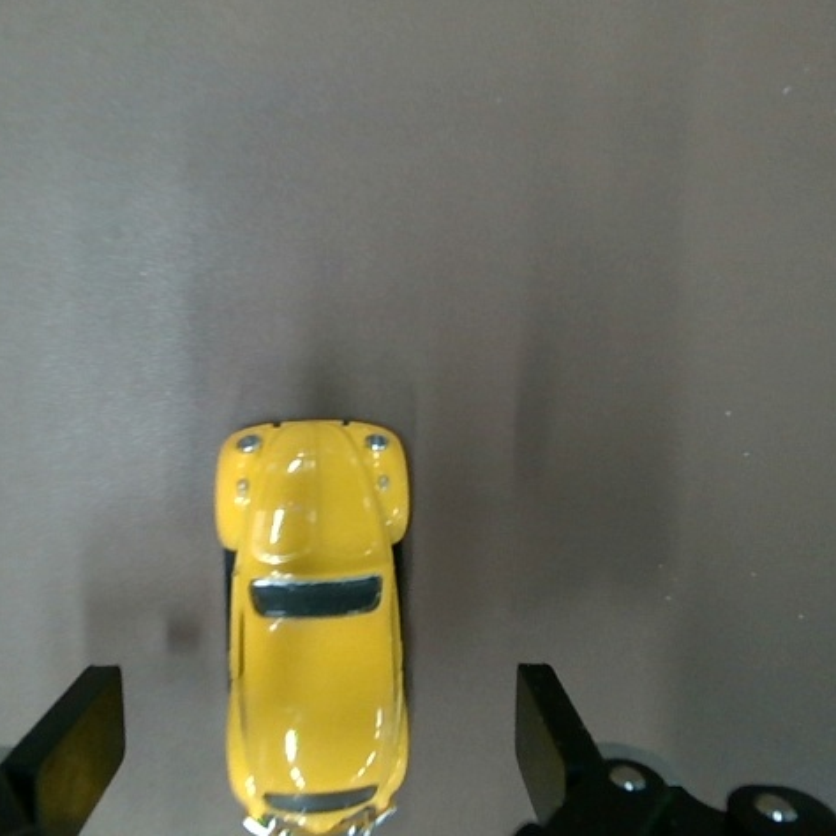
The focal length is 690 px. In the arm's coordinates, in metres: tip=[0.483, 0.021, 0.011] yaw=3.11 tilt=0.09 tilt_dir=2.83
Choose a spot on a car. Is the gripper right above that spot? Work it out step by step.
Car: pixel (316, 625)
Going straight down, the gripper lands at: (320, 678)
Error right in the picture ≈ -0.001 m
Error up in the picture ≈ 0.018 m
Picture right, in the arm's axes = (cos(yaw), sin(yaw)) = (cos(3.11), sin(3.11)) = (-1.000, 0.032)
Picture up, in the arm's axes = (-sin(yaw), cos(yaw)) = (-0.032, -1.000)
Move = error right × picture right + error up × picture up = -0.001 × (-1.000, 0.032) + 0.018 × (-0.032, -1.000) = (0.000, -0.018) m
Goal = tip + move = (0.483, 0.021) + (0.000, -0.018) = (0.483, 0.003) m
Length of the move = √(0.000² + (-0.018)²) = 0.018 m
Lined up (within 0.02 m)? 0.018 < 0.02, so yes
